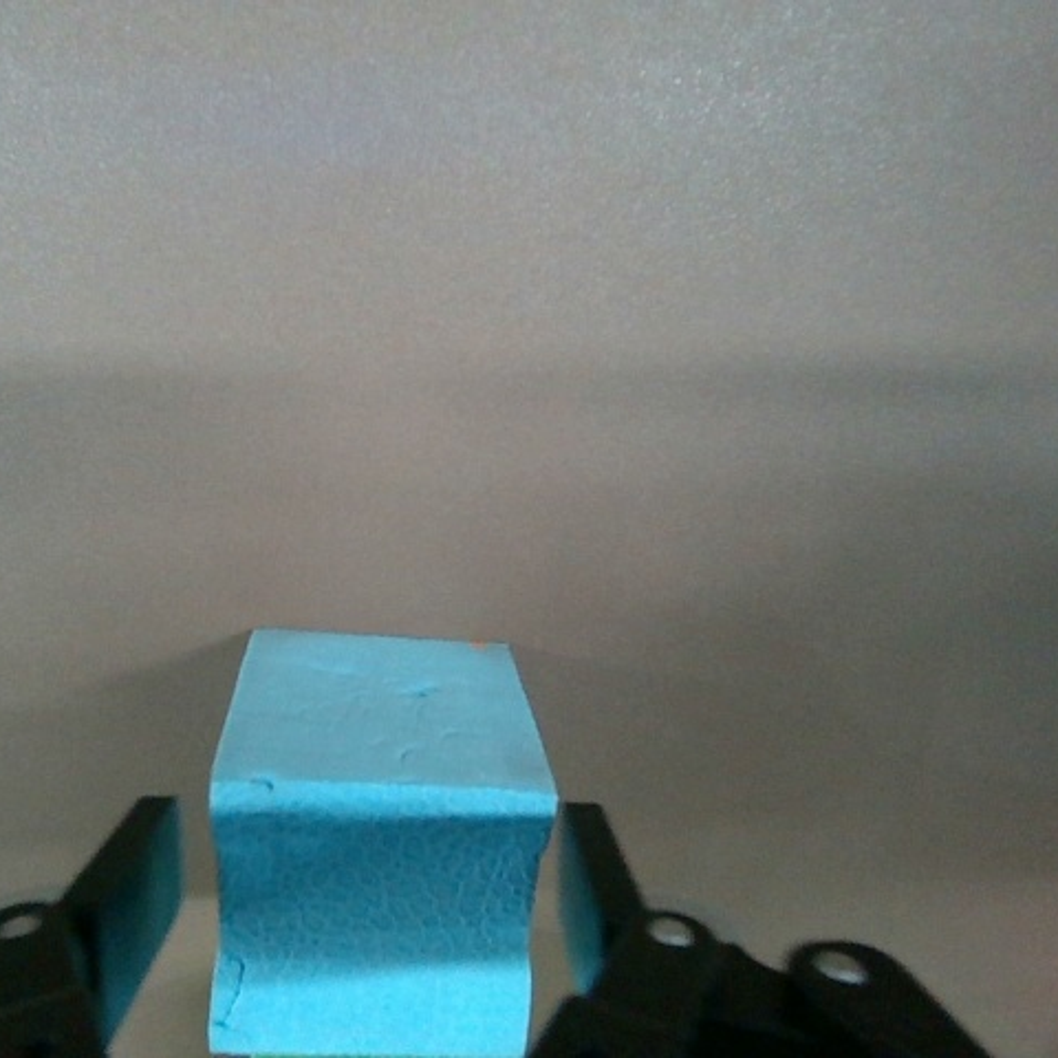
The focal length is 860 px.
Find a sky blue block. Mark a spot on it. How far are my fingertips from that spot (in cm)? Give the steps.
Where the fingertips would meet: pixel (369, 861), depth ≈ 16.4 cm
Sky blue block: pixel (384, 803), depth ≈ 13.8 cm
Ahead = object depth - fingertip depth = 13.8 - 16.4 = -2.6 cm
Right of the fingertips ≈ 0.4 cm
Down from the fingertips ≈ -1.9 cm
Total distance = √(ahead² + right² + down²) = √((-2.6)² + 0.4² + (-1.9)²) = 3.2 cm
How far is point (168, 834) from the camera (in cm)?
14.9
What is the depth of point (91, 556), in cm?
18.2
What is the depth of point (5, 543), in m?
0.180
